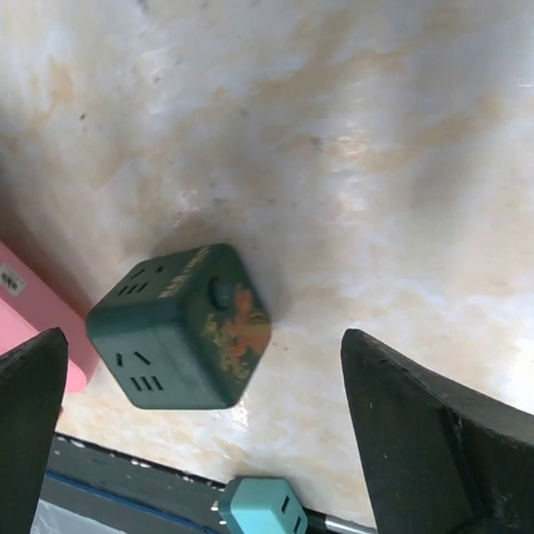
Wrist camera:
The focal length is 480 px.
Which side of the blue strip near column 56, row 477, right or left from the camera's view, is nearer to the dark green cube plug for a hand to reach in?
right

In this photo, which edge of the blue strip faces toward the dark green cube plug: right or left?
right

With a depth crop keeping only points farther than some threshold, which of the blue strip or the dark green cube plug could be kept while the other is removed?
the blue strip

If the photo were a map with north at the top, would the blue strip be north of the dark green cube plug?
no

